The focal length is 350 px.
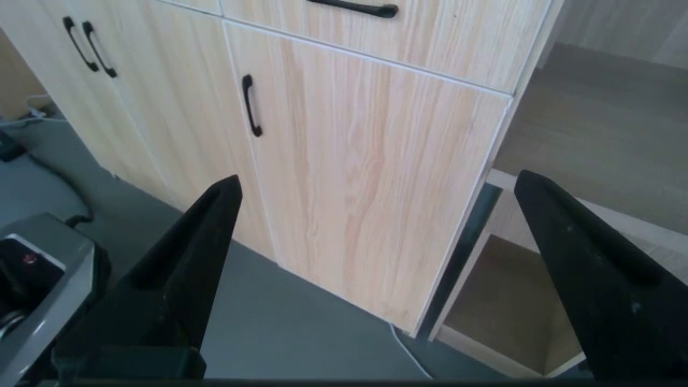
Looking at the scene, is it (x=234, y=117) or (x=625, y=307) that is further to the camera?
(x=234, y=117)

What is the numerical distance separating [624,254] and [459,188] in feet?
1.596

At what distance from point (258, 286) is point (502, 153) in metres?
0.963

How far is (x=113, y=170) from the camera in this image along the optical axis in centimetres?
154.8

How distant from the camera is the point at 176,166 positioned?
1.116m

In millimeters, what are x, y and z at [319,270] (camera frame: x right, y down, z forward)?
(-62, 202, 1041)

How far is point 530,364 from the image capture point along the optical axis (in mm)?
876

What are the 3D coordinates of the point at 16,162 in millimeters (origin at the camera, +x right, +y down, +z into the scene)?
(-1759, -214, 1923)

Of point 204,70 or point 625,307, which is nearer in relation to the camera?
point 625,307

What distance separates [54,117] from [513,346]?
8.699 feet

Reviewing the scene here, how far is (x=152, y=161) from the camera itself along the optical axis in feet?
3.991

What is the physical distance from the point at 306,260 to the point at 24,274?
4.093ft

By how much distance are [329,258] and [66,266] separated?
98.0 cm

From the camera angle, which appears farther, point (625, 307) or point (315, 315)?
point (315, 315)

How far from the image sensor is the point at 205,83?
72.7cm

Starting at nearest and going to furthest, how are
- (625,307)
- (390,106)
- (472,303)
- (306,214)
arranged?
(625,307), (390,106), (306,214), (472,303)

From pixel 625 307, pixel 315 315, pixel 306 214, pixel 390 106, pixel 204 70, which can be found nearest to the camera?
pixel 625 307

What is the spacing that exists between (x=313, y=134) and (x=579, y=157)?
1.414 ft

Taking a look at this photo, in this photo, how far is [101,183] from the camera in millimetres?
1819

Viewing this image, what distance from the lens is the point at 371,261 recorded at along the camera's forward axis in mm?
853

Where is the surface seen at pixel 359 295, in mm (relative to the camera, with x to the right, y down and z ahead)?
(53, 268, 1014)

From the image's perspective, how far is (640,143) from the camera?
54.1cm

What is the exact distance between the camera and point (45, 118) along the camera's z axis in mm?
2133
